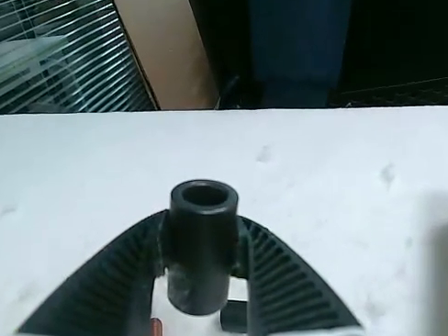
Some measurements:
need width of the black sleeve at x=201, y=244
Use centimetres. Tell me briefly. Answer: The physical width of the black sleeve at x=201, y=244 comes out to 2.3 centimetres.
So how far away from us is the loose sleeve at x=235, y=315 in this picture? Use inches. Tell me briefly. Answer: The loose sleeve at x=235, y=315 has a depth from the camera of 8.7 inches.
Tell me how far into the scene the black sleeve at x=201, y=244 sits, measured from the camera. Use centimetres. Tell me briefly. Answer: Along the camera's viewing axis, the black sleeve at x=201, y=244 is 11.9 centimetres out.
